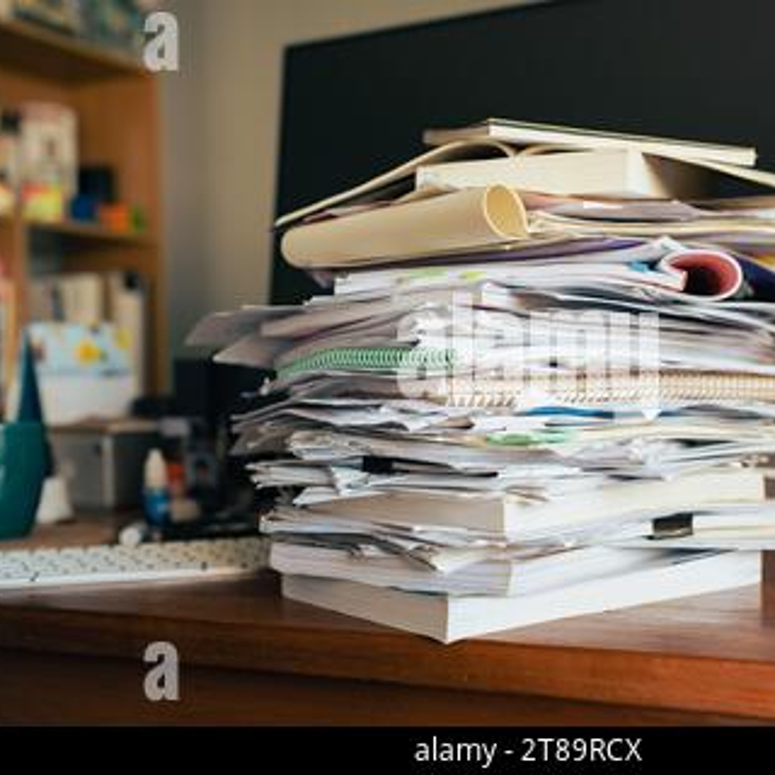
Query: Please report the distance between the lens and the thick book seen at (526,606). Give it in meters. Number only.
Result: 1.116
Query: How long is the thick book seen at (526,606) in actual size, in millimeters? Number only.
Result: 313
